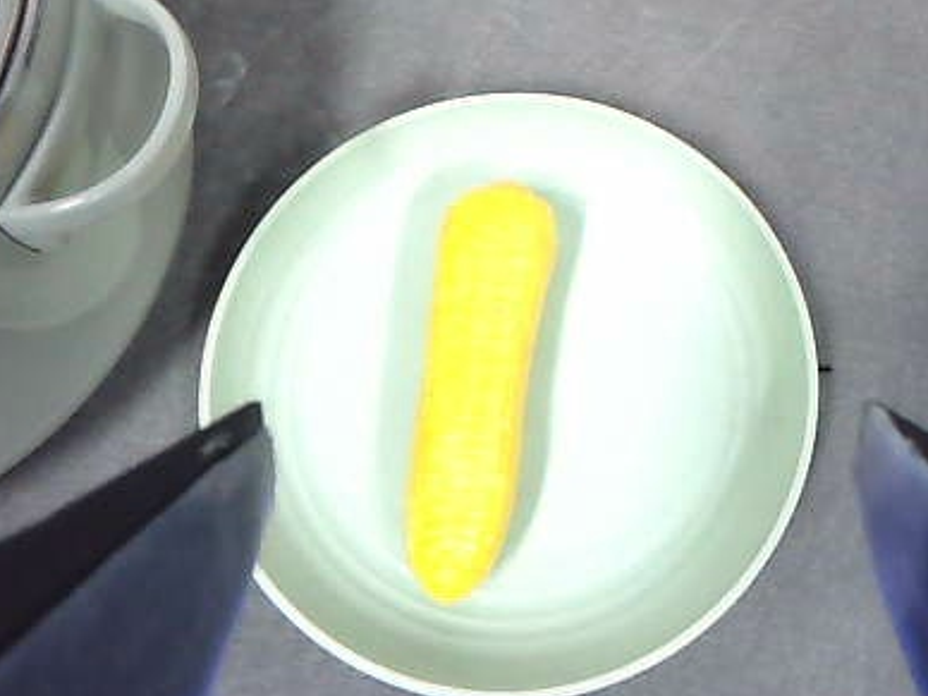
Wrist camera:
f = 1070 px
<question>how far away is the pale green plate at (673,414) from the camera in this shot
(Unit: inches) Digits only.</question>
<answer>14.6</answer>
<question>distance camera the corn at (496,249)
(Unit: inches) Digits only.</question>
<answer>14.0</answer>
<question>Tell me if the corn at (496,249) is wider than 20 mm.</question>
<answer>Yep</answer>
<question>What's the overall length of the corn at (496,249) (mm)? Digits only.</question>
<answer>133</answer>
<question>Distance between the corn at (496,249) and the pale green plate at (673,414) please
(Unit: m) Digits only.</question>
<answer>0.085</answer>
